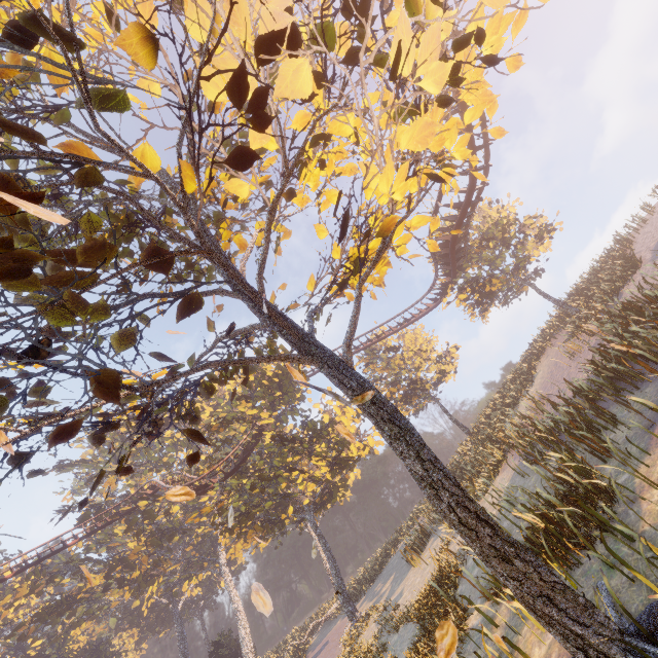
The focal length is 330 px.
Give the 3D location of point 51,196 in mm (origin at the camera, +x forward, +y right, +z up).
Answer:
(7301, -6149, 2932)

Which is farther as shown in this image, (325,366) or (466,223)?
(466,223)

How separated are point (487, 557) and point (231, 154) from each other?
17.7ft

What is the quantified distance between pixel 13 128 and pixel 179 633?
189ft

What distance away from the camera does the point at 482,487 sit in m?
16.2

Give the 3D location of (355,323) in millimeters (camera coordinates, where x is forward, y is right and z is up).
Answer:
(5039, 402, 87)

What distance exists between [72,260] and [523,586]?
583 cm

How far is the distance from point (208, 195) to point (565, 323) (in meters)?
27.6

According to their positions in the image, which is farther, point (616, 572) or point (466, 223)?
point (466, 223)

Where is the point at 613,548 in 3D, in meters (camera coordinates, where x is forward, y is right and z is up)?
(5.77, 4.99, -3.85)

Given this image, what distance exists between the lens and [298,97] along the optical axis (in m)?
3.56

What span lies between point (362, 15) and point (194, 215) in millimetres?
3571

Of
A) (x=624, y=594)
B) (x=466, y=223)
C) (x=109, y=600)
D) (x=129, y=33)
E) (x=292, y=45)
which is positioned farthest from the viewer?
(x=109, y=600)

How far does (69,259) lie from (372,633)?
2053 cm

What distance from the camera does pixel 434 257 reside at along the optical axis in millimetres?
21734

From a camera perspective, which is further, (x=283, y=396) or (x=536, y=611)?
(x=283, y=396)

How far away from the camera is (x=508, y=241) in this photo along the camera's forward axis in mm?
23750

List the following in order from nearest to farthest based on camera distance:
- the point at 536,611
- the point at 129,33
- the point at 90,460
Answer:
the point at 129,33 → the point at 536,611 → the point at 90,460

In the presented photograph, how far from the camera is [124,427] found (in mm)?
50344

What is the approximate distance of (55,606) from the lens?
35.5 metres

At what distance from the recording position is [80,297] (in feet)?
9.62

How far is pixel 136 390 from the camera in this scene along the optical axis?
4.03m

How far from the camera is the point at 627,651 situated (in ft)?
11.8
